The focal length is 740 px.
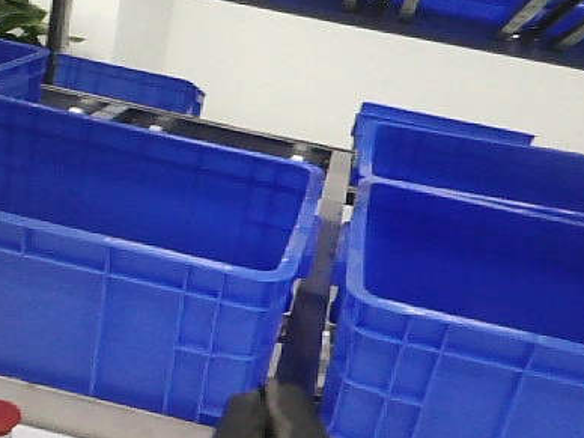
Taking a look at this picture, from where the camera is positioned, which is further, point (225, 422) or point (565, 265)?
point (565, 265)

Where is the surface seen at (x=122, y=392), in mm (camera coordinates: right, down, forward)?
(-142, 145, 613)

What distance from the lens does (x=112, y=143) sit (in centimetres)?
85.5

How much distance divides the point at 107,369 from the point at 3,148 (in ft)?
1.264

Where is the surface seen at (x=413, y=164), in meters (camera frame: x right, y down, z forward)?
(0.181, -0.081, 1.123)

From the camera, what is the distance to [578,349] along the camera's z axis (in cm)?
55.0

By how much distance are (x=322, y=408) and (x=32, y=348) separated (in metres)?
0.250

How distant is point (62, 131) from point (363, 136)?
420 millimetres

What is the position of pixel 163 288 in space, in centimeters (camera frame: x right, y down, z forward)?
(-10.0, 5.4, 57.1)

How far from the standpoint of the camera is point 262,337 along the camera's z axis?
0.589 metres

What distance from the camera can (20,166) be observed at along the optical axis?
0.874m

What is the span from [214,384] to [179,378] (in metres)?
0.029

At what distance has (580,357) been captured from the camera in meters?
0.548

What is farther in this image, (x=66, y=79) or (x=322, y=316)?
(x=66, y=79)

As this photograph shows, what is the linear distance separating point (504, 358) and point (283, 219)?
357 mm

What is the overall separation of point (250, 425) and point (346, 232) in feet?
2.124

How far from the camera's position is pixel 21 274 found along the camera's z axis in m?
0.585

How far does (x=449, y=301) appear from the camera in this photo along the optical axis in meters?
0.872

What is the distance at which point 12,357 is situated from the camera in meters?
0.615

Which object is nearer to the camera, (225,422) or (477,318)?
(225,422)

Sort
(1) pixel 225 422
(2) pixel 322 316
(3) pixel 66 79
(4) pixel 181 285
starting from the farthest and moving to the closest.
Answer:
1. (3) pixel 66 79
2. (2) pixel 322 316
3. (4) pixel 181 285
4. (1) pixel 225 422

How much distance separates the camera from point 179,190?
2.826ft

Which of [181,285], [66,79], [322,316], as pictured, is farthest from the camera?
[66,79]
